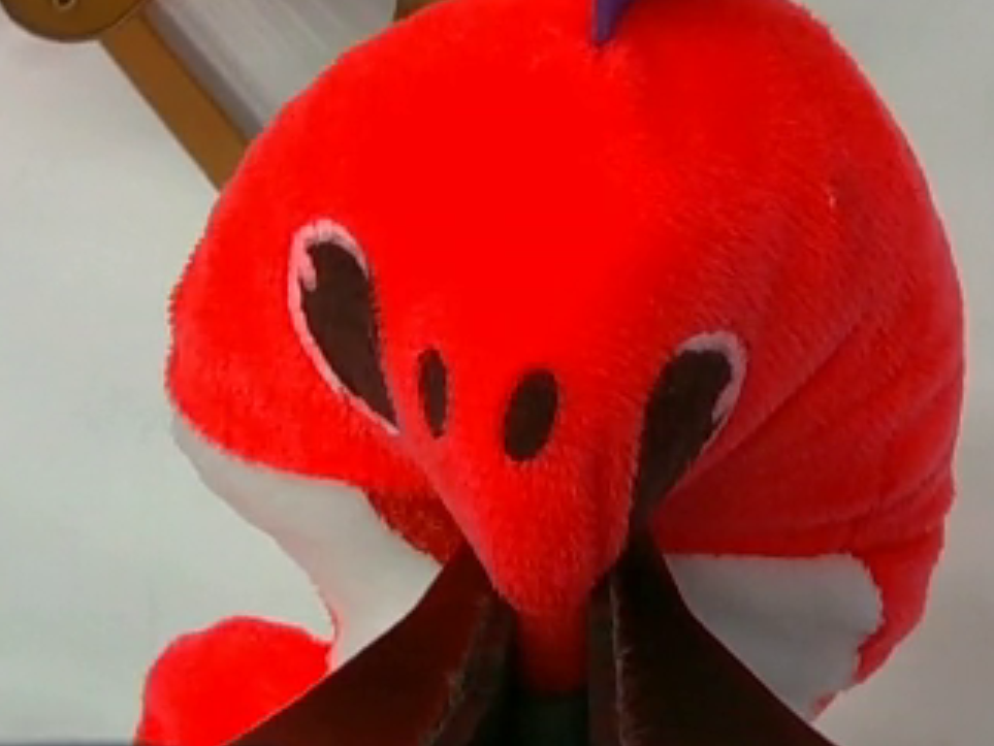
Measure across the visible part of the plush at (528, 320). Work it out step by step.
Real size ≈ 10.0 cm
Edges: (258, 143), (928, 583)
Size in pixels = √((928 − 258)² + (583 − 143)²) = 802 px
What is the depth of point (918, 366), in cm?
14.0
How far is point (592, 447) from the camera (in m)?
0.110
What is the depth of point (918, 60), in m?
0.362
